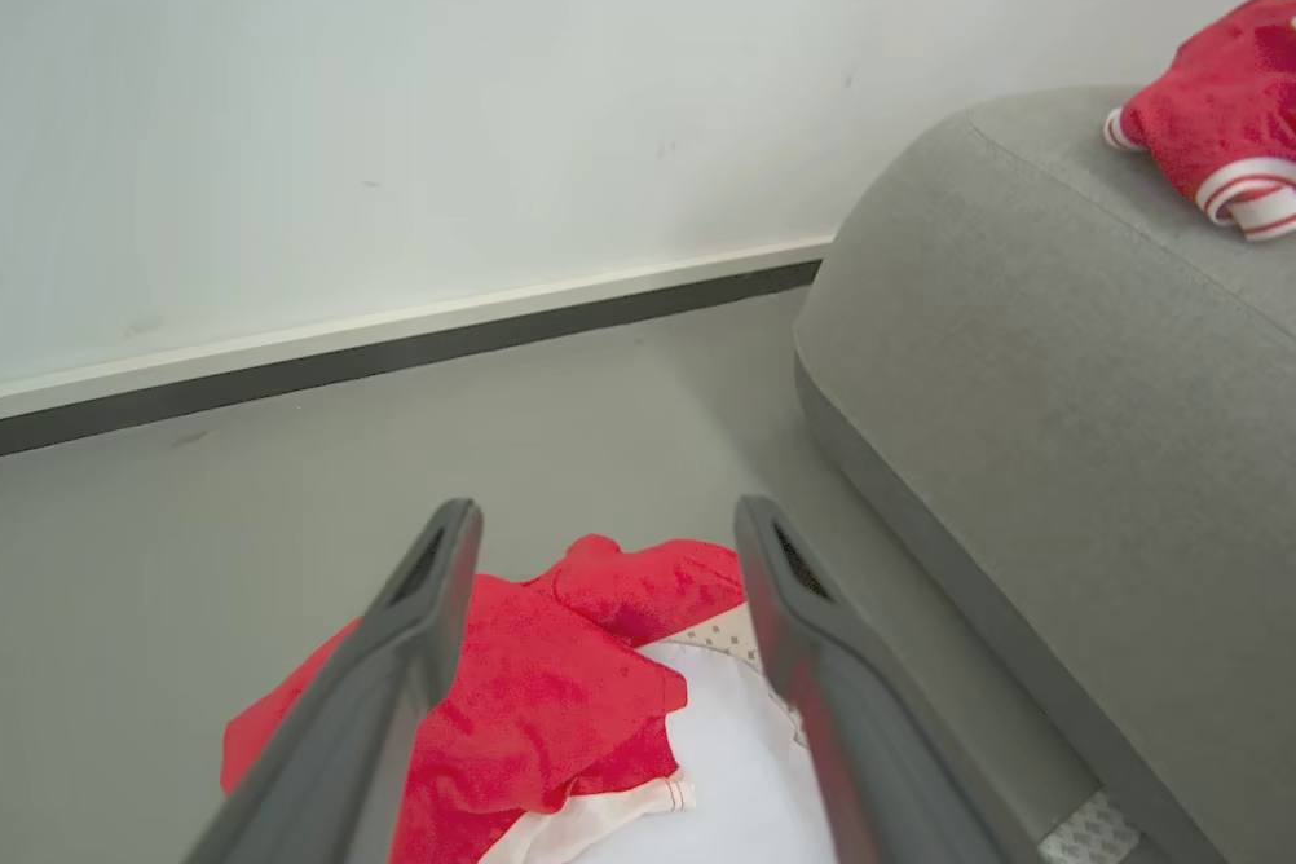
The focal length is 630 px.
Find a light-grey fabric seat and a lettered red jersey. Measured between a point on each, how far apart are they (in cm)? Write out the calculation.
Light-grey fabric seat: at (1112, 386), depth ≈ 34.7 cm
Lettered red jersey: at (1273, 120), depth ≈ 30.4 cm
Difference across the image ≈ 14.9 cm
Depth difference = 34.7 - 30.4 = 4.3 cm
Distance = √(difference across the image² + depth difference²) = √(14.9² + 4.3²) = 15.5 cm
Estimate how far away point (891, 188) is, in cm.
46.0
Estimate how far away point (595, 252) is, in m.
0.662
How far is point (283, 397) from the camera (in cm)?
61.6
